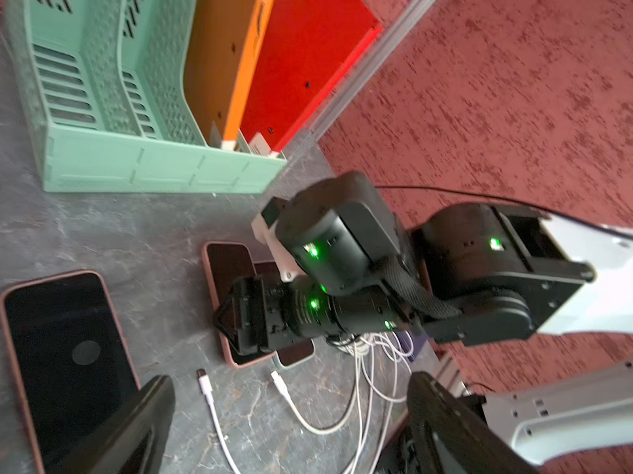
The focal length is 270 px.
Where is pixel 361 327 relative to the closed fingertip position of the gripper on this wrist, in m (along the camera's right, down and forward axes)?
(0.043, 0.016, 0.117)

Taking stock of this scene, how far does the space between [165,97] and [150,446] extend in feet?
1.468

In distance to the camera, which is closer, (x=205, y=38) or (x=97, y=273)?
(x=97, y=273)

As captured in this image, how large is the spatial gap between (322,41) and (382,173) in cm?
48.2

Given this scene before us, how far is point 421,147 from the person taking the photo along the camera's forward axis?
73.6 cm

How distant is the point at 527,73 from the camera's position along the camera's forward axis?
60.1cm

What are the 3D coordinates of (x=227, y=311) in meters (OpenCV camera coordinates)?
(-0.097, 0.076, 0.280)

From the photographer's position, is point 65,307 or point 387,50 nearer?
point 65,307

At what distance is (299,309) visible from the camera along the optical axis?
240mm

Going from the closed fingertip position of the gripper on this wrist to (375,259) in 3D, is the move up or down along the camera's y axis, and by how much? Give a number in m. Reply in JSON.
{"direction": "up", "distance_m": 0.036}

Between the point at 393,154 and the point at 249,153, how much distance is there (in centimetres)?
50.7

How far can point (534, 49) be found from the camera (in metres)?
0.593

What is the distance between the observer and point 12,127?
0.268 meters

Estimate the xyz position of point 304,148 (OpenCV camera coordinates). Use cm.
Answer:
(-3.9, -24.2, 77.3)

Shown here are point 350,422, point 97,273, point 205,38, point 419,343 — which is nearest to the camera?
point 97,273

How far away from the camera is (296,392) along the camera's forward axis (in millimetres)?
355

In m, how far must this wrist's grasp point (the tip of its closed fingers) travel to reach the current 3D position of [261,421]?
0.263

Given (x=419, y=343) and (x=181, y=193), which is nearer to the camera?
(x=181, y=193)

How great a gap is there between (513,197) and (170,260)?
27.31 inches

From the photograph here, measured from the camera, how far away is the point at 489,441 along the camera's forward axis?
0.068 meters

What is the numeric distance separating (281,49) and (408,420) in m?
0.605

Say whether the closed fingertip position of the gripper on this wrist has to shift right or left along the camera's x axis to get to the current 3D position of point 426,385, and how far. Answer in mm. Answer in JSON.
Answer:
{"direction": "right", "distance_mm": 44}

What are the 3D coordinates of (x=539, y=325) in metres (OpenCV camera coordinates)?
(0.133, 0.050, 0.175)

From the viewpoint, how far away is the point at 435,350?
2.285 ft

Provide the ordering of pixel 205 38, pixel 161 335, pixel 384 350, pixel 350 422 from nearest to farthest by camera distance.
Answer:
pixel 161 335, pixel 205 38, pixel 350 422, pixel 384 350

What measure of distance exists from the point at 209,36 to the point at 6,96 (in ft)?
0.825

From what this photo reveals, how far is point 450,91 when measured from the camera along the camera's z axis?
0.687 metres
